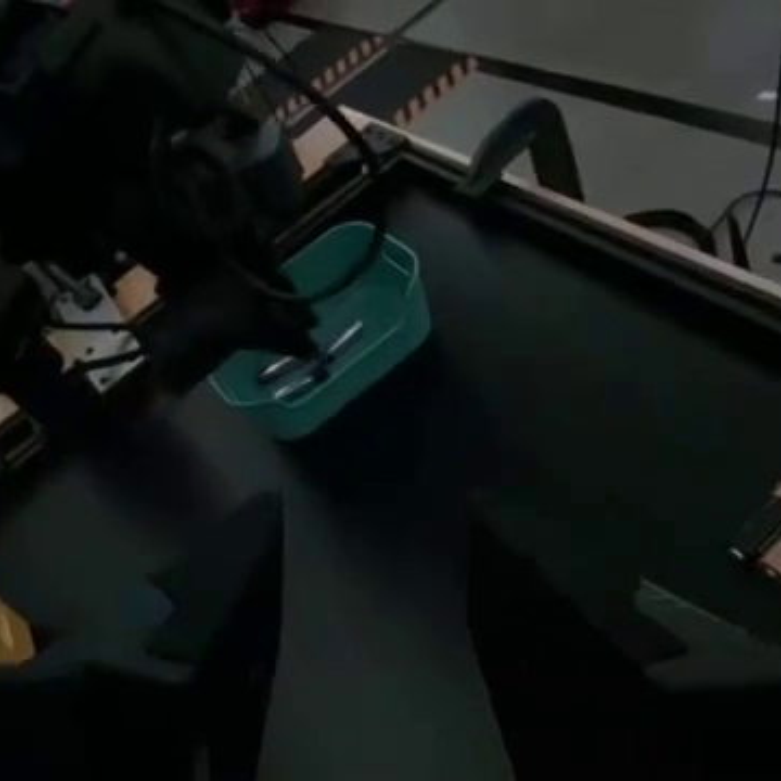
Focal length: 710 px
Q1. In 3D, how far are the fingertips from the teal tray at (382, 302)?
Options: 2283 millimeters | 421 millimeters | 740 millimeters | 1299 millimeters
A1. 421 millimeters

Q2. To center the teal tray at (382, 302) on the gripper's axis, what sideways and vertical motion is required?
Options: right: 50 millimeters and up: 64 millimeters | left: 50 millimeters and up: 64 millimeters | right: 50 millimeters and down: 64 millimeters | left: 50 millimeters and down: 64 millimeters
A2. right: 50 millimeters and down: 64 millimeters

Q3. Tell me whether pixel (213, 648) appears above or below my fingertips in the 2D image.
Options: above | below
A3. below

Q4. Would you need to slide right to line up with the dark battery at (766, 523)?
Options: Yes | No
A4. Yes

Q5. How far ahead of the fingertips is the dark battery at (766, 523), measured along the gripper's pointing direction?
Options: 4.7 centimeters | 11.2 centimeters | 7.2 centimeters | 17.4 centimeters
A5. 17.4 centimeters

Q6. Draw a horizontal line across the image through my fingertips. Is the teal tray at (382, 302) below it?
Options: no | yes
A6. no

